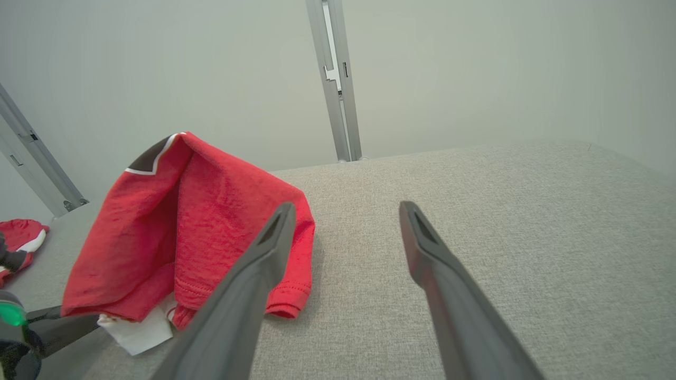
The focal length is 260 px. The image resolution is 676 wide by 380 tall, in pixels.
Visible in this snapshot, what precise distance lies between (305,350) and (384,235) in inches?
5.27

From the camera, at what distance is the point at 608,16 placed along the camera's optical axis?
54.4 centimetres

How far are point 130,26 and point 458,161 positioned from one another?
0.833m

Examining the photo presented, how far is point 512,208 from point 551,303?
0.118 meters

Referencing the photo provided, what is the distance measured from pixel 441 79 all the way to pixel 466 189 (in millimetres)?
439

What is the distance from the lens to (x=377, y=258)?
253 mm

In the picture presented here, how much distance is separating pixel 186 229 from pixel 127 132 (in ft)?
2.667

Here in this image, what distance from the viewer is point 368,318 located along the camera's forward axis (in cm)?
20.5

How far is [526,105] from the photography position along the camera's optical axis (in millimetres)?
666

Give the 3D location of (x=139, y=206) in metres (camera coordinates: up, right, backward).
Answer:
(-0.012, -0.137, -0.176)

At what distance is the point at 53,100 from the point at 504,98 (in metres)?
1.286

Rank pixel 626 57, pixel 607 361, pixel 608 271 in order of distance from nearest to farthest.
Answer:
pixel 607 361
pixel 608 271
pixel 626 57

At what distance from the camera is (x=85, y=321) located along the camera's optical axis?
0.208 meters

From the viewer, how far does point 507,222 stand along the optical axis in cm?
26.6

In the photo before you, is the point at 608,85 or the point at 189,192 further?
the point at 608,85

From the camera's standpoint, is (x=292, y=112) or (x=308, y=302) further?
(x=292, y=112)

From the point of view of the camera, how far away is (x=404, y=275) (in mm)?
232

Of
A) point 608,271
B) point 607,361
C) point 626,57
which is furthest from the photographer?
point 626,57

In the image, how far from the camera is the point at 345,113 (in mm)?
720

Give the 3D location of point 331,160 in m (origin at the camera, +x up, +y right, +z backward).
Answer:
(0.085, -0.021, -0.792)

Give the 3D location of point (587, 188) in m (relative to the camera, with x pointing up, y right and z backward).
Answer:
(0.001, 0.292, -0.297)

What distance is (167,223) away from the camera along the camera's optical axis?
0.199m

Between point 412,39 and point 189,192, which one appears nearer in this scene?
point 189,192
